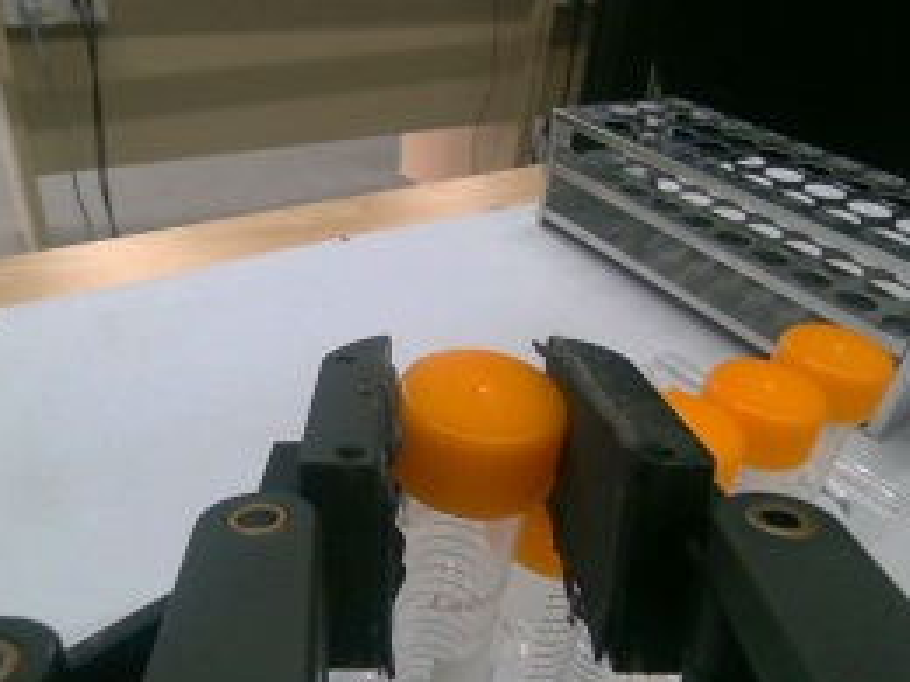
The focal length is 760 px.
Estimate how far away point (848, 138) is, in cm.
117.8
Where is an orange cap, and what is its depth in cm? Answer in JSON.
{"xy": [481, 407], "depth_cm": 10.0}
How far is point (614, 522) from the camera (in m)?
0.079
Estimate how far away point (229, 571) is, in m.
0.064
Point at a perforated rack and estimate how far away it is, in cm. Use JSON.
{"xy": [775, 232], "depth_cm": 35.6}
